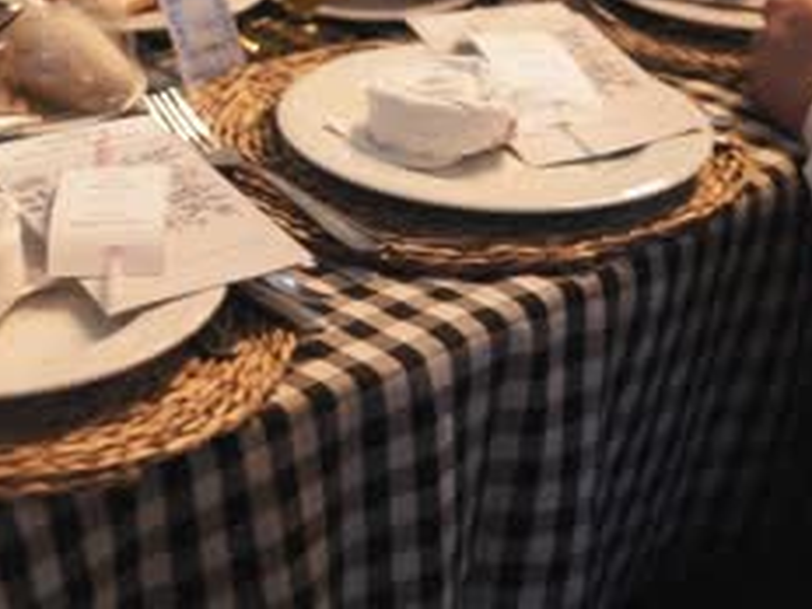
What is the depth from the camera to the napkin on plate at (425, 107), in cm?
105.8
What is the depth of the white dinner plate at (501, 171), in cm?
105.2
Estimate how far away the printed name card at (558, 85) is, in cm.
115.2
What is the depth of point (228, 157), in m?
1.08
